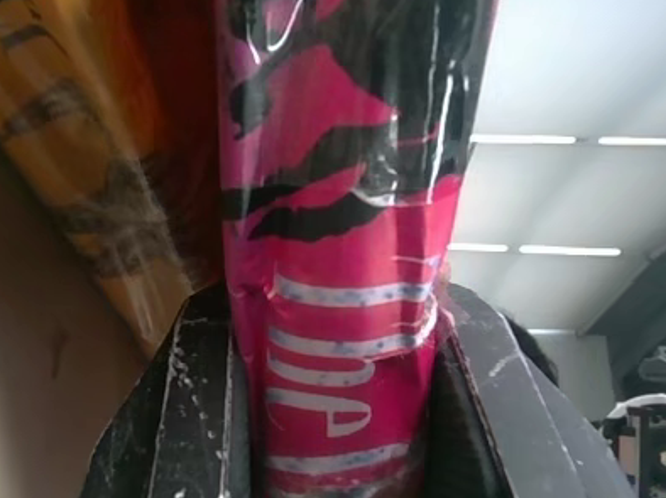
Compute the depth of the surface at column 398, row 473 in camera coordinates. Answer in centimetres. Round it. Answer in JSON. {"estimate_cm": 7}
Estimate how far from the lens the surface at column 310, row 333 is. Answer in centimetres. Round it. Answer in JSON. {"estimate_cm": 7}
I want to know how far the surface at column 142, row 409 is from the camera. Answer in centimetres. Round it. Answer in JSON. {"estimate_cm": 6}
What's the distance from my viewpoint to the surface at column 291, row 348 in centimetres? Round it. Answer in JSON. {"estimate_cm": 7}
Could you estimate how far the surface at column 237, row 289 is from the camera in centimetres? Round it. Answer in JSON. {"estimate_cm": 7}
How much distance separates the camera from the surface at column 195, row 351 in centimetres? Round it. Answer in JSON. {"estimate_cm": 7}
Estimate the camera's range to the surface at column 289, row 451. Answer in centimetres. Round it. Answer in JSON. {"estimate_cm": 7}
